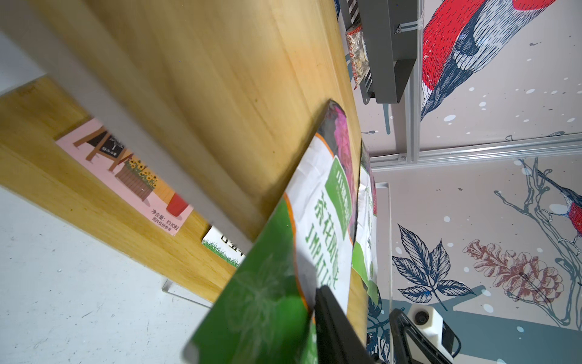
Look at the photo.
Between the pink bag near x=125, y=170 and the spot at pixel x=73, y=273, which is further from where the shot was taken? The spot at pixel x=73, y=273 is the farther one.
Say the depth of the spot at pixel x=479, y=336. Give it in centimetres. 47.7 centimetres or so.
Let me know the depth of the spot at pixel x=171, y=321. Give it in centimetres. I'd estimate 36.7 centimetres.
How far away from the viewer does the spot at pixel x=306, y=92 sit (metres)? The camera is 0.119 metres from the spot at pixel x=306, y=92.
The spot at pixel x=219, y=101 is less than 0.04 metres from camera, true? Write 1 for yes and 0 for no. 0
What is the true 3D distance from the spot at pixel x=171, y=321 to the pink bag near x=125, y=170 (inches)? Looks like 12.5 inches.
